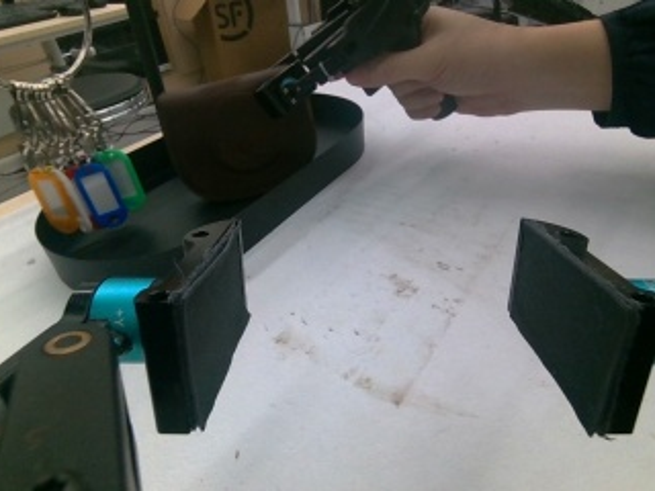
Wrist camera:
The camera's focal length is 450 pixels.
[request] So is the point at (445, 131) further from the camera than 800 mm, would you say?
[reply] No.
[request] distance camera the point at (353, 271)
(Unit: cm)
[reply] 27.6
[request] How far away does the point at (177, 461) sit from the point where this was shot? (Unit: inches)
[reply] 7.4
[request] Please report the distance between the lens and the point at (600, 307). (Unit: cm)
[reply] 7.5
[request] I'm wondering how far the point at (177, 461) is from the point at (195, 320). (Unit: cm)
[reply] 14.0
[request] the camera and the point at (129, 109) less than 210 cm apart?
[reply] Yes.
